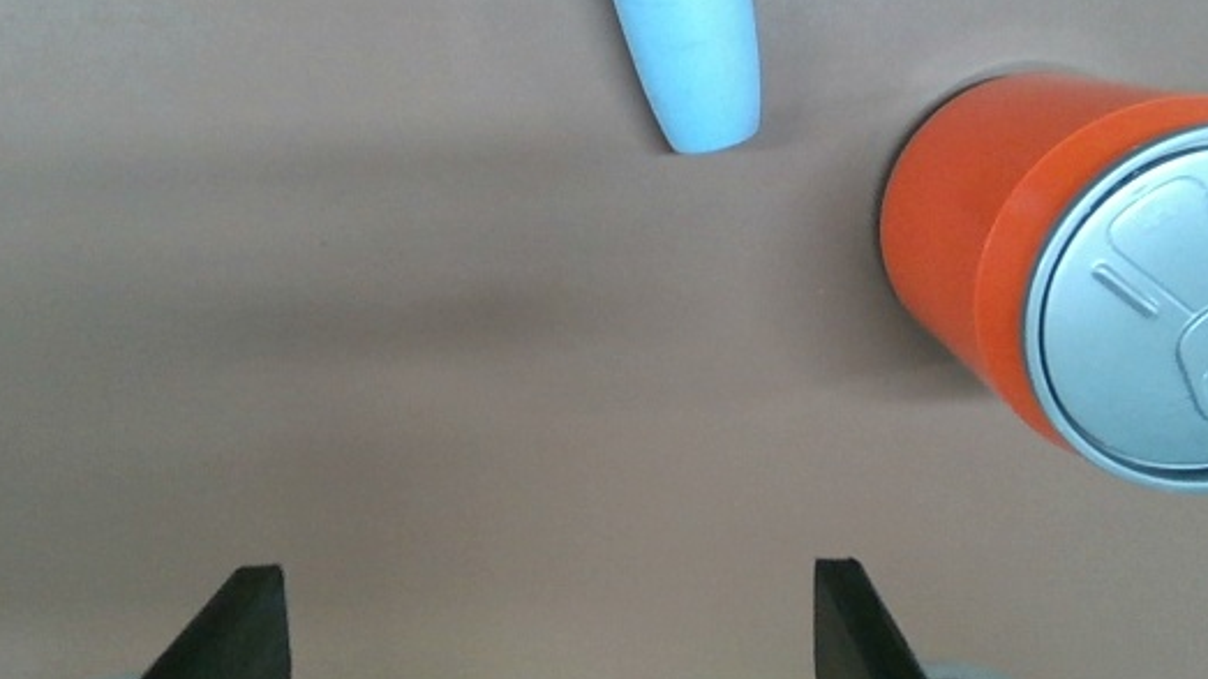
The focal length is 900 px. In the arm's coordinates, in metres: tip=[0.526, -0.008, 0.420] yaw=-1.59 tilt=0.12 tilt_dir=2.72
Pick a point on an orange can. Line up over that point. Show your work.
Orange can: pixel (1121, 250)
Going straight down, the gripper lands at: (619, 191)
Gap right in the picture ≈ 0.216 m
Gap up in the picture ≈ 0.008 m, ignoring height (the point only appears below the landing spot because of the viewpoint)
Picture right, in the arm's axes = (cos(yaw), sin(yaw)) = (cos(-1.59), sin(-1.59)) = (-0.019, -1.000)
Picture up, in the arm's axes = (-sin(yaw), cos(yaw)) = (1.000, -0.019)
Move = gap right × picture right + gap up × picture up = 0.216 × (-0.019, -1.000) + 0.008 × (1.000, -0.019) = (0.004, -0.216) m
New position = tip + move = (0.526, -0.008) + (0.004, -0.216) = (0.530, -0.224) m
Length of the move = √(0.004² + (-0.216)²) = 0.216 m
Lined up to begin with (within 0.02 m)? 0.216 ≥ 0.02, so no
